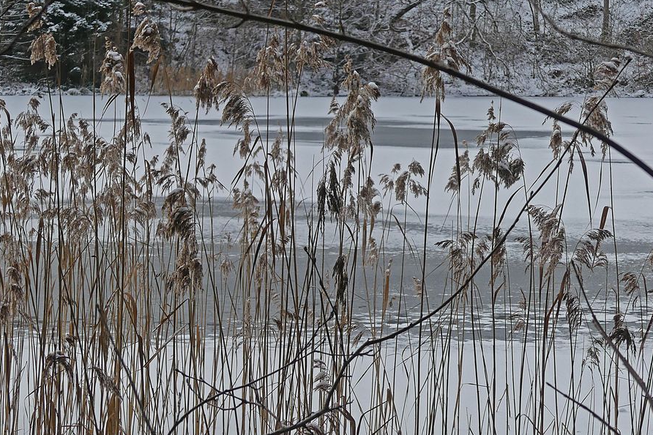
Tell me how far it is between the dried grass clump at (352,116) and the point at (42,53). 0.965 m.
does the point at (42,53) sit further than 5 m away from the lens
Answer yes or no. No.
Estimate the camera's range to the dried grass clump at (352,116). 3.084 m.
